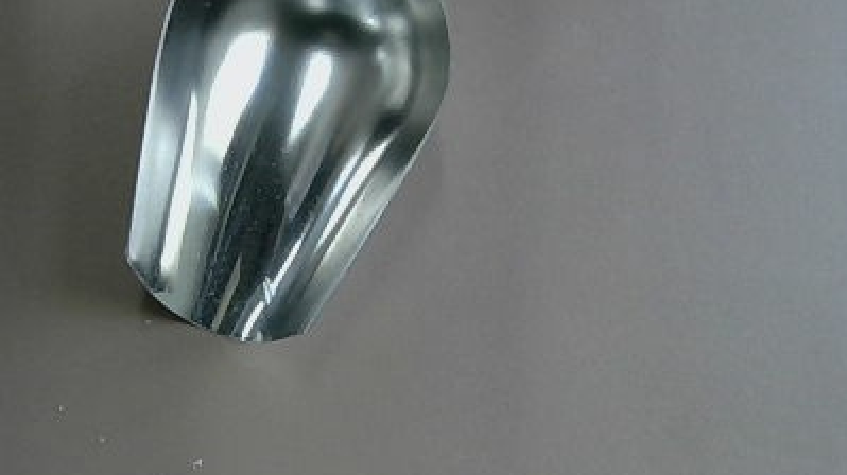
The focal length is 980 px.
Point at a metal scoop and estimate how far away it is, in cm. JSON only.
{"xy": [283, 143], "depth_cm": 33.9}
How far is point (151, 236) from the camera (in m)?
0.334
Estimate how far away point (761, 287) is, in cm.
35.9
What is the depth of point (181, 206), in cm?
33.6
